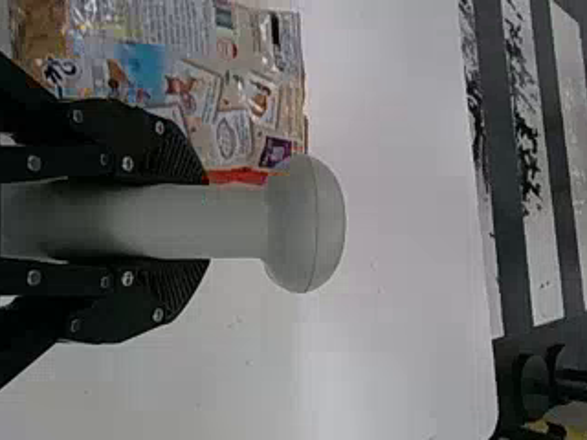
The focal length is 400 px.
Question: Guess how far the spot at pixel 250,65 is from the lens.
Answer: 31.4cm

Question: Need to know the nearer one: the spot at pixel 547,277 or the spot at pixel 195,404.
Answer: The spot at pixel 195,404

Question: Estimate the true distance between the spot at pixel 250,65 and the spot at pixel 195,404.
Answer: 26.7cm

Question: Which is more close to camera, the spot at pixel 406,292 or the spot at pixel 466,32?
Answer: The spot at pixel 406,292

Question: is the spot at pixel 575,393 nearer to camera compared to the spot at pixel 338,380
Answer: No

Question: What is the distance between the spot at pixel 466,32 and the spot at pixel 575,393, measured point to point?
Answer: 189.5cm

